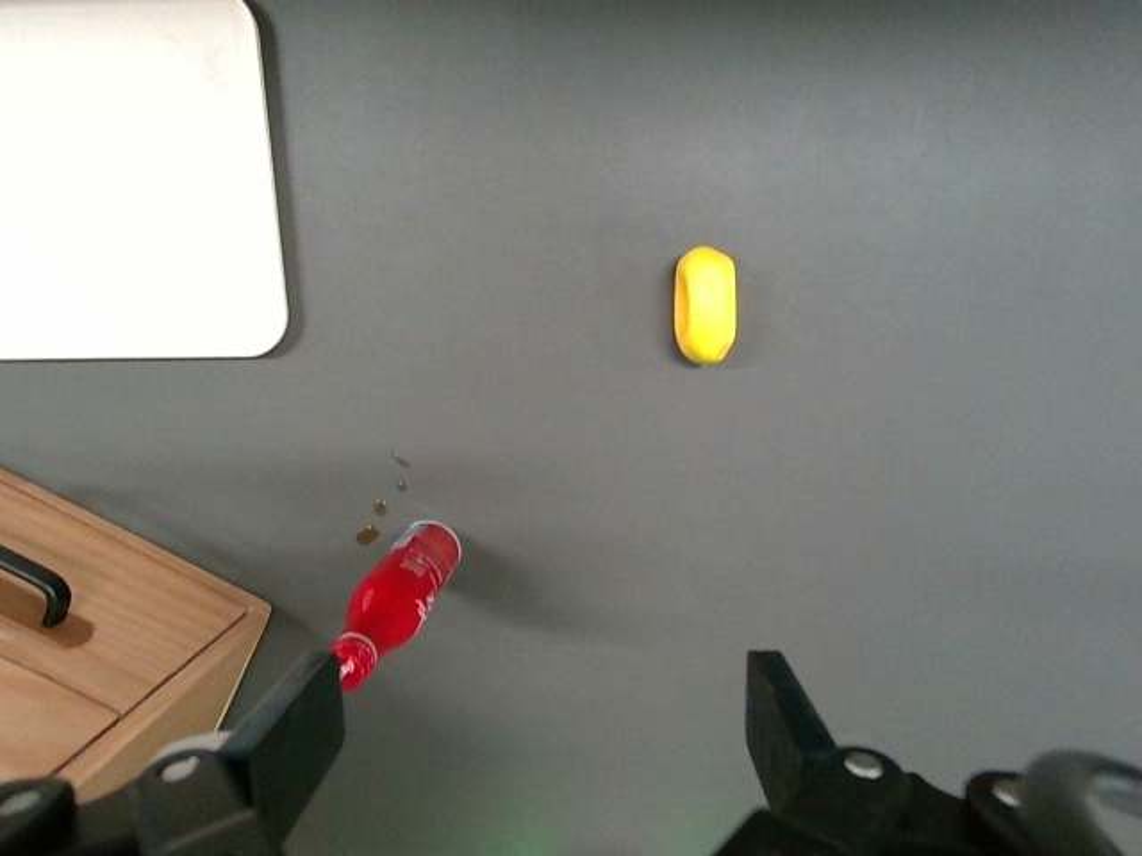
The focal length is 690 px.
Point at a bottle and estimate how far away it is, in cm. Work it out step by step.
Location: (404, 592)
Endpoints: (362, 580), (418, 627)
Apparent size = √((418 - 362)² + (627 - 580)²) = 73 px
Real size ≈ 5.1 cm
Distance from the camera = focal length · real size / apparent size = 690 · 5.1 / 73 = 48.2 cm
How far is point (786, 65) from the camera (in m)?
0.482
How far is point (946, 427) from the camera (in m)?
0.533
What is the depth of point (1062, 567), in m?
0.555
